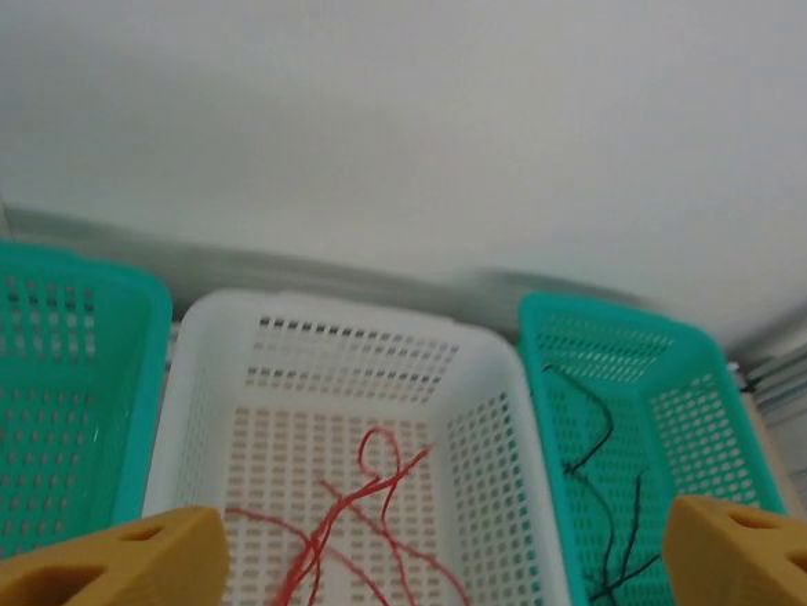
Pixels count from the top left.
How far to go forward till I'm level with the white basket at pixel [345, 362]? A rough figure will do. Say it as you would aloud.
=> Thirty-two centimetres.
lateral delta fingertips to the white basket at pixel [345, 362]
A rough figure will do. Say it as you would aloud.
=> Eight centimetres to the left.
